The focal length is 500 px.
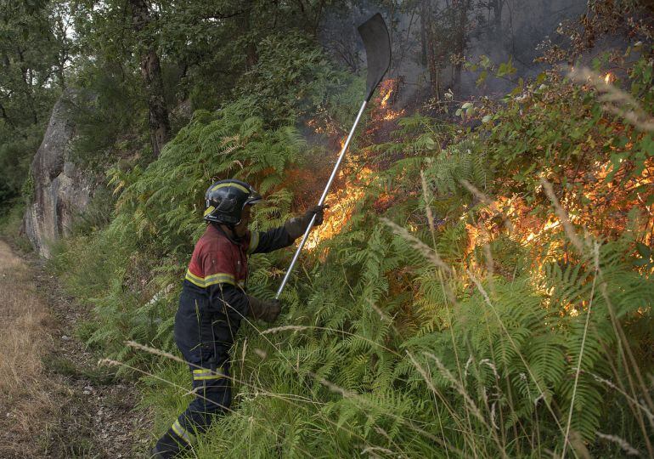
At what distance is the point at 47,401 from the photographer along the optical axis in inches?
189

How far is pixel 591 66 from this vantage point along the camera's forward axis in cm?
438

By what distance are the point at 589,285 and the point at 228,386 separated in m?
2.68

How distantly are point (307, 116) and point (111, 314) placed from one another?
369cm

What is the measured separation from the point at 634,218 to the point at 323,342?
2.32 m

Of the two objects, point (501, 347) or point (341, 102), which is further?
point (341, 102)

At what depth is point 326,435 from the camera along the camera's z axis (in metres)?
3.05

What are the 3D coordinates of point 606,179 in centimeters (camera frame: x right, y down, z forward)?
(160, -28, 285)

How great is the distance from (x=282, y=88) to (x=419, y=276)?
4566mm

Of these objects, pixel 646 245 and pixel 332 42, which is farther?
pixel 332 42

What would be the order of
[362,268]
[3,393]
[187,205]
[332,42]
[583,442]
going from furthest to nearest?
[332,42] > [187,205] > [3,393] > [362,268] > [583,442]

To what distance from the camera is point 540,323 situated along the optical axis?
256 cm

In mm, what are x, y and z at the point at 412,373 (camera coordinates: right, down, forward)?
(546, 922, 3178)

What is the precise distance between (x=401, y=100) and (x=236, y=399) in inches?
189

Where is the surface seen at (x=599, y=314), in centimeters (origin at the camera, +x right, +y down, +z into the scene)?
(131, 41, 238)

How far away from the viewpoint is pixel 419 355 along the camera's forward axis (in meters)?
3.14

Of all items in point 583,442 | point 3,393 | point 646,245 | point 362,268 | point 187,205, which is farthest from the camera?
point 187,205

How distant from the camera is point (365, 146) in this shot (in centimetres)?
603

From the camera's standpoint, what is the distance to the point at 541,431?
8.31ft

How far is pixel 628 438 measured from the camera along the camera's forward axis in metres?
2.20

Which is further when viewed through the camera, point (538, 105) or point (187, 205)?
point (187, 205)

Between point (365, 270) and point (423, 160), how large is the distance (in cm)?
120

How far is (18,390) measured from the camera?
5.02m
